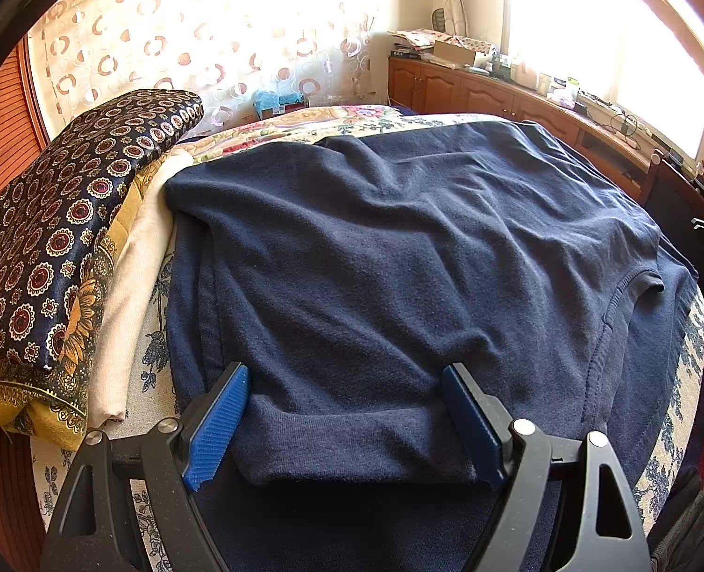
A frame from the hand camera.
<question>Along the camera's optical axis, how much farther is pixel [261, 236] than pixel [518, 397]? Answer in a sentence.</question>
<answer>The difference in camera distance, pixel [261, 236] minus pixel [518, 397], is 2.0 inches.</answer>
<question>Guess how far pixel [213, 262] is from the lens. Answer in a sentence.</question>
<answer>Pixel [213, 262] has a depth from the camera of 5.8 inches.</answer>
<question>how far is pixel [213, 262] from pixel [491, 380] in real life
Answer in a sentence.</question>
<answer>The distance from pixel [491, 380] to pixel [213, 262] is 5.9 inches.</answer>
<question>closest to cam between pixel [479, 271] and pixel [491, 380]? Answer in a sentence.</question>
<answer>Pixel [479, 271] and pixel [491, 380] differ in depth, and the closer of them is pixel [491, 380].</answer>
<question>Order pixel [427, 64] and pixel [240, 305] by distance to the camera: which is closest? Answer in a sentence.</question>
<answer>Of pixel [427, 64] and pixel [240, 305], the one in front from the camera's view is pixel [240, 305].</answer>
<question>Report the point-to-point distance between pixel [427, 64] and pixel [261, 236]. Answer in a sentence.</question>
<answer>Taking depth into account, pixel [427, 64] and pixel [261, 236] are 76.2 inches apart.</answer>
